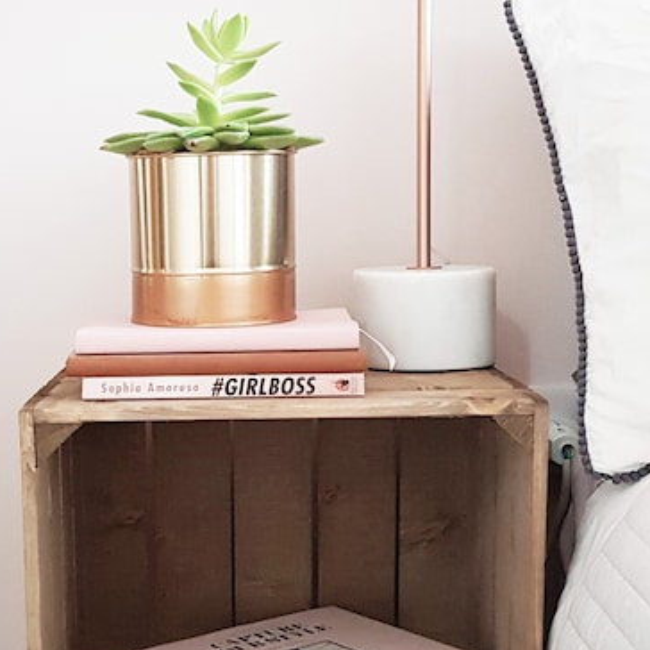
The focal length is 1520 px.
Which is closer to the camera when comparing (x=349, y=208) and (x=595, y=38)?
(x=595, y=38)

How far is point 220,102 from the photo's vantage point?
132 cm

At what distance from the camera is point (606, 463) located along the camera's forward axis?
1.26 metres

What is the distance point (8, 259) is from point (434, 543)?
53 centimetres

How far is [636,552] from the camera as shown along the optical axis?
1094 millimetres

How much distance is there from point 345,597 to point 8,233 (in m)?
0.51

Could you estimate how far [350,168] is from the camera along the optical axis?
1.59 m

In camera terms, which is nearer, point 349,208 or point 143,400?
point 143,400

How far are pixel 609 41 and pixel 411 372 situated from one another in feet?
1.08

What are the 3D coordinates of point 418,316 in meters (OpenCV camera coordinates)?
(0.08, -0.01, 1.35)

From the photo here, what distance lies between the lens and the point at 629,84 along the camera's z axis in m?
1.29

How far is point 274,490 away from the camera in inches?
61.0

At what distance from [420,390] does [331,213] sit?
1.23 feet

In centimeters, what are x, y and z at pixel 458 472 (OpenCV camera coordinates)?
(14, 15, 156)

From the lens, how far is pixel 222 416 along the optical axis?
1195mm

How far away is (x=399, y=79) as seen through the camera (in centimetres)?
160

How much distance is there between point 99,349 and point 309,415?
18 centimetres

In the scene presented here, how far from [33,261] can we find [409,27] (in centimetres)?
46

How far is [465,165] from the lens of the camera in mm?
1615

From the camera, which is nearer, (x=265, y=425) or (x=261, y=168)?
(x=261, y=168)

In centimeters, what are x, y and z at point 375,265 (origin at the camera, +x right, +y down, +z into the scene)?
(5, -6, 161)
